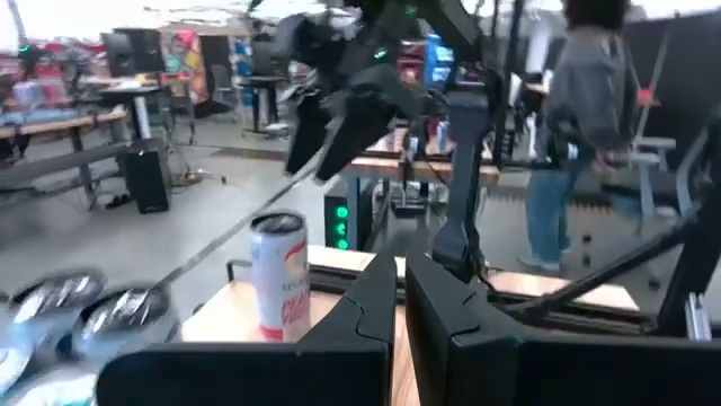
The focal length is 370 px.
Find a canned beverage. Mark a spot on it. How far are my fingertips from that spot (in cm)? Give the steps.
Where the fingertips would meet: pixel (396, 270), depth ≈ 11.0 cm
Canned beverage: pixel (278, 274), depth ≈ 35.4 cm
Forward = object depth - fingertip depth = 35.4 - 11.0 = 24.4 cm
Right of the fingertips ≈ -9.1 cm
Down from the fingertips ≈ 4.7 cm
Straight-line distance = √(forward² + right² + down²) = √(24.4² + (-9.1)² + 4.7²) = 26.5 cm
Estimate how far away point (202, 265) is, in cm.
242.9
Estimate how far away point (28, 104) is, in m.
2.680
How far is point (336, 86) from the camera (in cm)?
34.9
